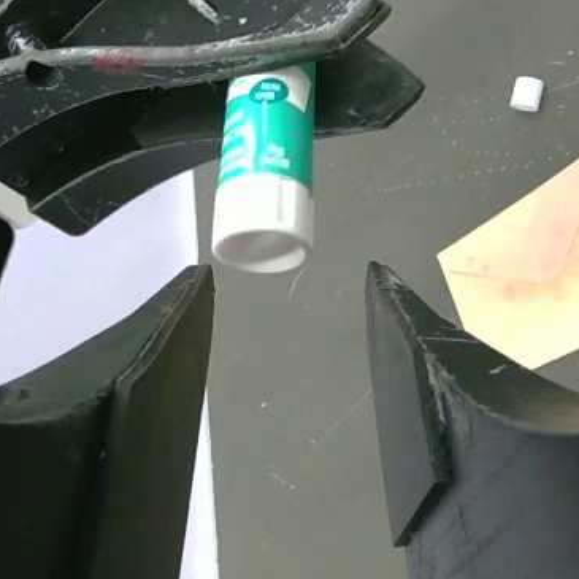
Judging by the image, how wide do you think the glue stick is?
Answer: 1.8 cm
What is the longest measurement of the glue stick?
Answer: 4.1 cm
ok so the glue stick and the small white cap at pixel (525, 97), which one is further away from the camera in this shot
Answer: the small white cap
